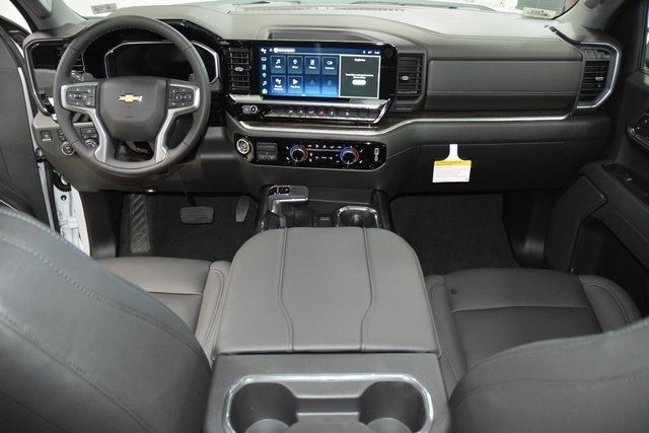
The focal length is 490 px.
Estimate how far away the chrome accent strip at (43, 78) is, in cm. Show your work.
Endpoints: (50, 38), (50, 116)
Physical size ≈ 21.0 cm
Size in the image = 116 - 38 = 78 px
Depth = focal length · physical size / size in the image = 490 · 21.0 / 78 = 131.9 cm
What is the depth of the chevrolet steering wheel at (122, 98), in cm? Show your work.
Endpoints: (131, 15), (131, 177)
Physical size ≈ 39.9 cm
Size in the image = 177 - 15 = 162 px
Depth = focal length · physical size / size in the image = 490 · 39.9 / 162 = 120.7 cm
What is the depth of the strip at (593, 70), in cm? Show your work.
Endpoints: (584, 28), (584, 110)
Physical size ≈ 22.6 cm
Size in the image = 110 - 28 = 82 px
Depth = focal length · physical size / size in the image = 490 · 22.6 / 82 = 135.0 cm
